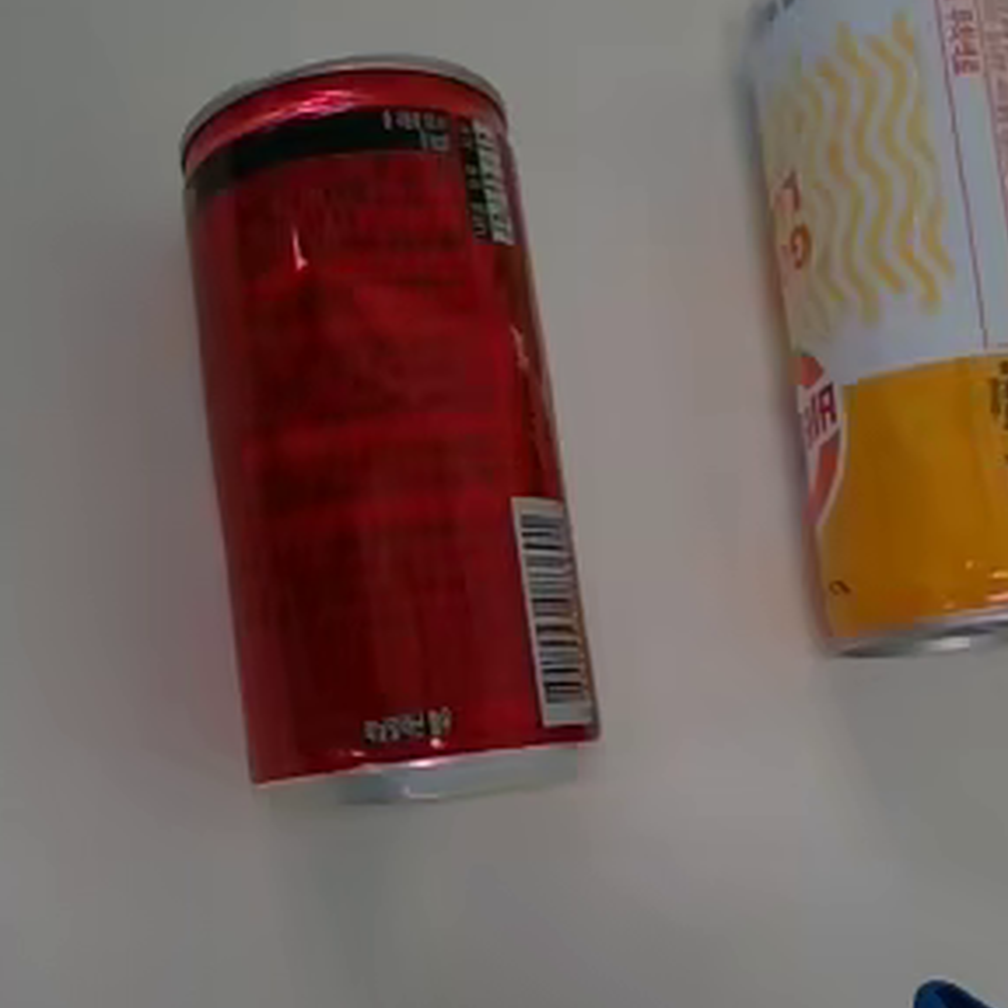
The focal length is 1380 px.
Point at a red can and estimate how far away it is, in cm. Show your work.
Position in the image: (376, 393)
Endpoints: (216, 450), (549, 409)
Span in pixels = sqrt((549 - 216)^2 + (450 - 409)^2) = 336 px
Actual span ≈ 4.8 cm
Distance from the camera = focal length * actual span / span in pixels = 1380 * 4.8 / 336 = 19.7 cm
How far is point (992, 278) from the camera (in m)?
0.231
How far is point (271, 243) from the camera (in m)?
0.191
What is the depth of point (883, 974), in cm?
26.1
